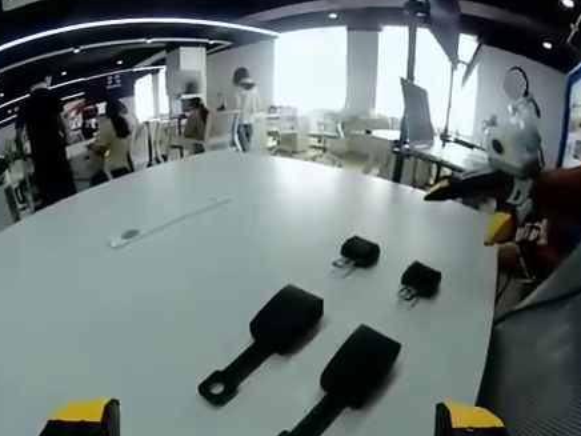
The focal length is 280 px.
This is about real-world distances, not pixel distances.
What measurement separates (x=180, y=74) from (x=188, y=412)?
19.686 feet

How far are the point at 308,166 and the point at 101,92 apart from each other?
18.711ft

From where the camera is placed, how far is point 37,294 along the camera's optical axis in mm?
298

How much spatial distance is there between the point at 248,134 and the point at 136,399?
3498 millimetres

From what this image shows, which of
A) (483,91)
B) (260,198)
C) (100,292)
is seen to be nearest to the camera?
(100,292)

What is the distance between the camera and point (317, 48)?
432.3 cm

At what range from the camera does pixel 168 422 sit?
0.17 m

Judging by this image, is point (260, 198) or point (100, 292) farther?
point (260, 198)

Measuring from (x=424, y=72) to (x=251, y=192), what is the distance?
4072 millimetres

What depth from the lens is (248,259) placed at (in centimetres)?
40.7

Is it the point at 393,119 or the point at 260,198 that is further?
the point at 393,119

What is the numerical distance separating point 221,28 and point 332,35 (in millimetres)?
2136

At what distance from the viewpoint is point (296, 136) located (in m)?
4.16

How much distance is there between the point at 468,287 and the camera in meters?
0.36

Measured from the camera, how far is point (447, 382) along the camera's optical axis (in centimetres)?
21.5

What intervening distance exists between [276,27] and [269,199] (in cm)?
525.8

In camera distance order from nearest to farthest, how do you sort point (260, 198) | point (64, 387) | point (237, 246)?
point (64, 387) → point (237, 246) → point (260, 198)

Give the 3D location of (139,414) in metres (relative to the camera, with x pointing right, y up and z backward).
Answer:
(-0.131, -0.164, -0.173)

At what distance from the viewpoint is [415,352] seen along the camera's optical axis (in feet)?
0.83

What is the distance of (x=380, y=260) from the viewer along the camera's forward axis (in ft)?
1.36

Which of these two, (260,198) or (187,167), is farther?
(187,167)

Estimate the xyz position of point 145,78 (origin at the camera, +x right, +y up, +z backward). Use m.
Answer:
(-2.972, 3.166, -4.970)

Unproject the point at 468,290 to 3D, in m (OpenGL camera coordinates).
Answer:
(0.269, -0.095, -0.353)
